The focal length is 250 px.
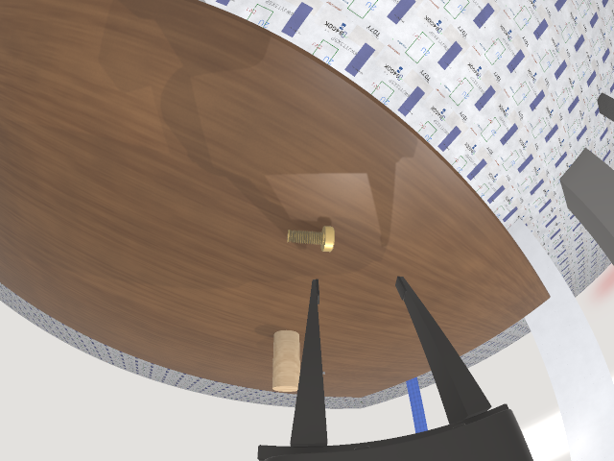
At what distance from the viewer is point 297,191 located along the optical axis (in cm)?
13.7

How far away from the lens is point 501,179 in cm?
90.6

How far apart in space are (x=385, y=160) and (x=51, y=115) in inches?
7.97

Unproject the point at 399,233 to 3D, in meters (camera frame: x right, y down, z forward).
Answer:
(0.061, 0.002, 0.161)

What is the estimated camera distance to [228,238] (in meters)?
0.158

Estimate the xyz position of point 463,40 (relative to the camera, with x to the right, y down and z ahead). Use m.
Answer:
(0.507, -0.613, 0.547)

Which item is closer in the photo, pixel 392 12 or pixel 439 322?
pixel 439 322

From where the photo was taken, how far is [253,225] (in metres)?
0.151

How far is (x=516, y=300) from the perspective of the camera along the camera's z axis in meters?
0.256

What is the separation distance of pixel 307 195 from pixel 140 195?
10.2 centimetres

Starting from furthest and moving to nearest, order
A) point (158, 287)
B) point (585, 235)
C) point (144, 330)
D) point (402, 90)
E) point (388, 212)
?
1. point (585, 235)
2. point (402, 90)
3. point (144, 330)
4. point (158, 287)
5. point (388, 212)

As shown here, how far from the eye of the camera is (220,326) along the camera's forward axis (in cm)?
24.0

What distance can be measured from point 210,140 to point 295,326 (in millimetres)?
192

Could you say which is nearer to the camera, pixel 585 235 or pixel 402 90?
pixel 402 90

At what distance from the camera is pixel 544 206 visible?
3.339ft

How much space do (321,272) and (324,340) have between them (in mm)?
126

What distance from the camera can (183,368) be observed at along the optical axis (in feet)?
1.177
